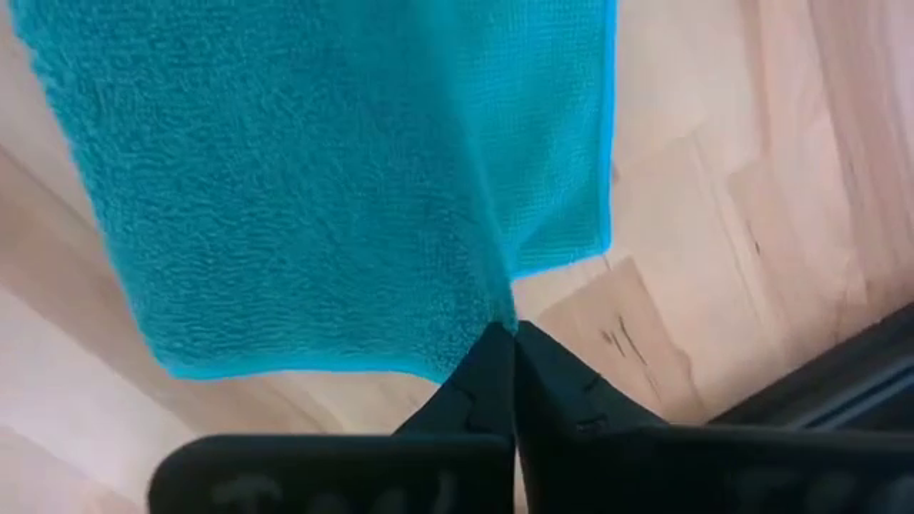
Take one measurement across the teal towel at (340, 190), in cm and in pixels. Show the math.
Actual span ≈ 15.6 cm
Opposite edges: (87, 190), (607, 190)
Span in the image = 607 - 87 = 520 px
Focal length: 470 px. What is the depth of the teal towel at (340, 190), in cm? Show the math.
Distance = focal length * actual span / span in the image = 470 * 15.6 / 520 = 14.1 cm
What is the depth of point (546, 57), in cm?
13.6
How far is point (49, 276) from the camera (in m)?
0.145
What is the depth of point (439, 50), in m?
0.129
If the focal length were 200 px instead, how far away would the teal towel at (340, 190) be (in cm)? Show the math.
Distance = focal length * actual span / span in the image = 200 * 15.6 / 520 = 6.0 cm
